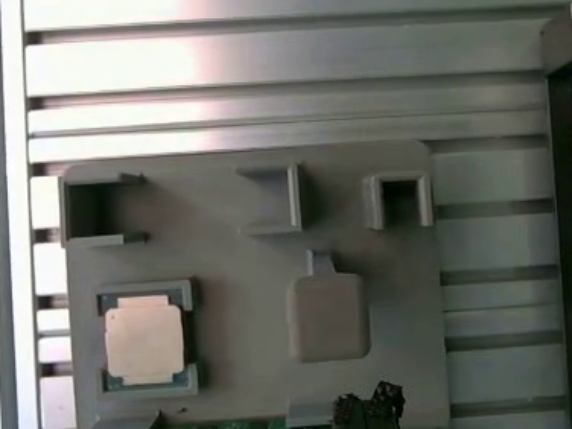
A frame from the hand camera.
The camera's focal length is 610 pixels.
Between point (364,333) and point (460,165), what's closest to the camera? point (364,333)
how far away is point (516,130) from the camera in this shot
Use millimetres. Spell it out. three hundred fifty-six millimetres
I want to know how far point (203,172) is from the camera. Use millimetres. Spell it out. three hundred sixty-one millimetres
